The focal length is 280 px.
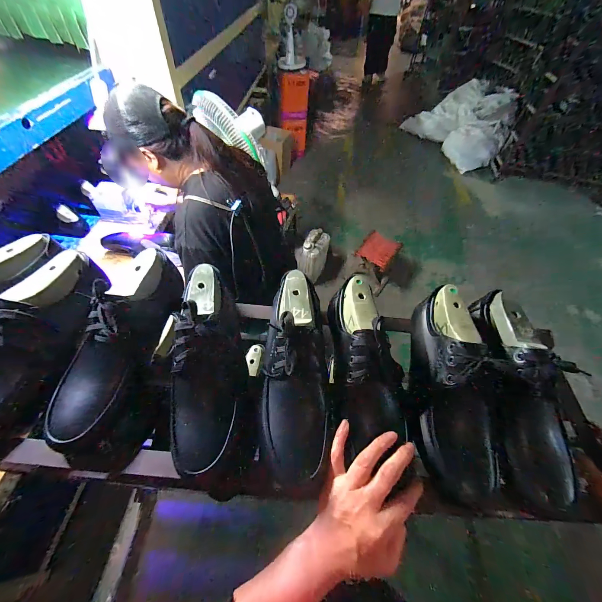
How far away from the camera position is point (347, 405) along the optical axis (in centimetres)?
37.3

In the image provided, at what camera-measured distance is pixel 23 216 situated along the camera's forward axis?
1.181 m

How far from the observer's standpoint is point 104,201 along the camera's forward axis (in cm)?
103.5

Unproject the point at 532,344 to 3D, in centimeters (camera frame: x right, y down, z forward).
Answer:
(28.4, 5.4, 34.6)

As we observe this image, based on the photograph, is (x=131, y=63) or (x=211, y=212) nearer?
(x=211, y=212)

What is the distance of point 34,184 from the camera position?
1.194m

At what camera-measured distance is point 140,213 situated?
1032mm

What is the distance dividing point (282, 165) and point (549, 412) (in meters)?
2.441

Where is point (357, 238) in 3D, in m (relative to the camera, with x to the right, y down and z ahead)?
(0.461, -0.507, 2.308)

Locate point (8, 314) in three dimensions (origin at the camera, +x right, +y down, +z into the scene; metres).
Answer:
(-0.347, 0.016, 0.334)

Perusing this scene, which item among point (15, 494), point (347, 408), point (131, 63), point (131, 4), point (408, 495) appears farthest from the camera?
point (131, 63)

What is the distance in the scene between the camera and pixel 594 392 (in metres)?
1.263

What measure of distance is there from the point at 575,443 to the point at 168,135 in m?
0.912

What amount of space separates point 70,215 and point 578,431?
146.8cm

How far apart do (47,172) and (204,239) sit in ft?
3.553

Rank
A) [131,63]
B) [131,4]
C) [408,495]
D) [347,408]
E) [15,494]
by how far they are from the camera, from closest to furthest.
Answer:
[408,495] < [347,408] < [15,494] < [131,4] < [131,63]

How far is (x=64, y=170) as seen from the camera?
4.190 ft

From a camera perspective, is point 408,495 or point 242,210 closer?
point 408,495

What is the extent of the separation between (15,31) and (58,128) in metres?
0.447

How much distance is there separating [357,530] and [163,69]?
139.2 cm

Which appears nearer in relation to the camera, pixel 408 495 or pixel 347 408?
pixel 408 495

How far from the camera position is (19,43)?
0.969m

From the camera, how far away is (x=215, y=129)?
3.766ft
